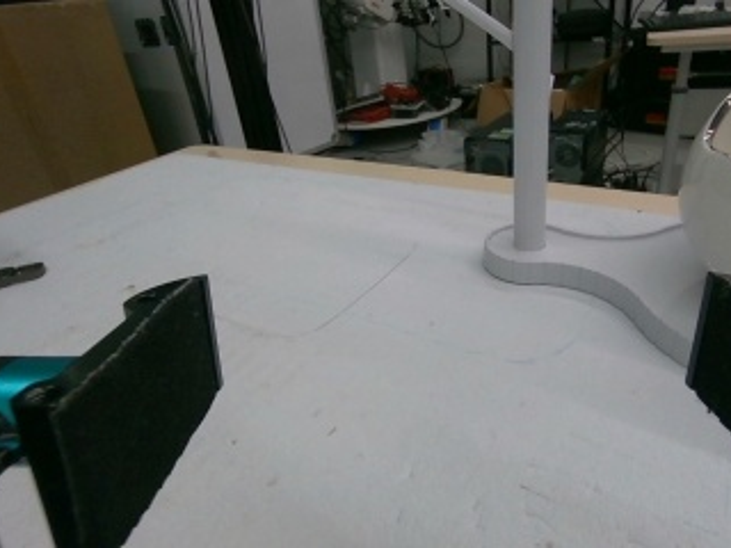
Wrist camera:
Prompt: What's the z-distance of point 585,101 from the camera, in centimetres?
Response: 239.4 centimetres

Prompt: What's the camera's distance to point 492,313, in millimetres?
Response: 273 millimetres

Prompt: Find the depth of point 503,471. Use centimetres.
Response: 18.5 centimetres

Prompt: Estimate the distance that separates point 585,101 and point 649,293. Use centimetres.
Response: 250.5 centimetres

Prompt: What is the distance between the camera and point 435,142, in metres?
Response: 2.788 metres

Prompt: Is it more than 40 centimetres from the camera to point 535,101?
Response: No

